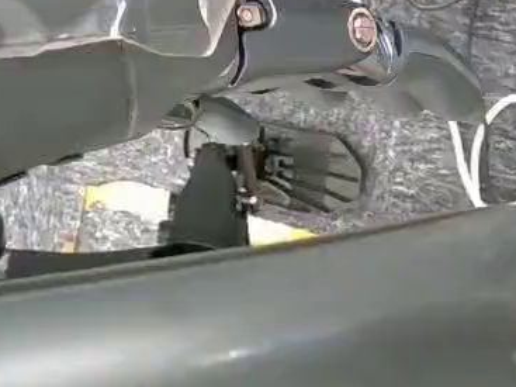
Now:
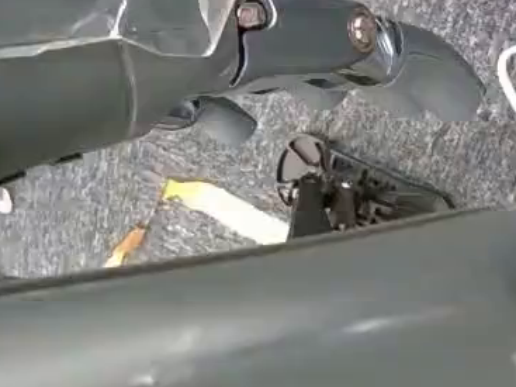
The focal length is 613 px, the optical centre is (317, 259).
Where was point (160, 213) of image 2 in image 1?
[86, 222]
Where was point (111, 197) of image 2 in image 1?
[38, 218]
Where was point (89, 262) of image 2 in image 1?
hidden
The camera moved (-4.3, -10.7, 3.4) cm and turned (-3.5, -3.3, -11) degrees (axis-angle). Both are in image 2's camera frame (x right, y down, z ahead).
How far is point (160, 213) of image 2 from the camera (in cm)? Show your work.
In image 1: (86, 222)
Lens distortion: small
Corrected for the turn = (86, 222) rotated by (3.5, 3.3, 11) degrees = (138, 146)
Shift in y = 146 - 213 = -67 px
Pixels from centre = 146 - 259 = -113 px
Depth = (focal length * move down - pixels from centre * move ahead) / shift = (613 * (-10.7) - (-113) * 3.4) / (-67) = (-6559.1 - (-384.2)) / (-67) = -6174.9 / (-67) = 92.2 cm
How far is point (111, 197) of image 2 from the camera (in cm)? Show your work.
In image 1: (38, 218)
Lens distortion: small
Corrected for the turn = (38, 218) rotated by (3.5, 3.3, 11) degrees = (93, 133)
Shift in y = 133 - 197 = -64 px
Pixels from centre = 133 - 259 = -126 px
Depth = (focal length * move down - pixels from centre * move ahead) / shift = (613 * (-10.7) - (-126) * 3.4) / (-64) = (-6559.1 - (-428.4)) / (-64) = -6130.7 / (-64) = 95.8 cm
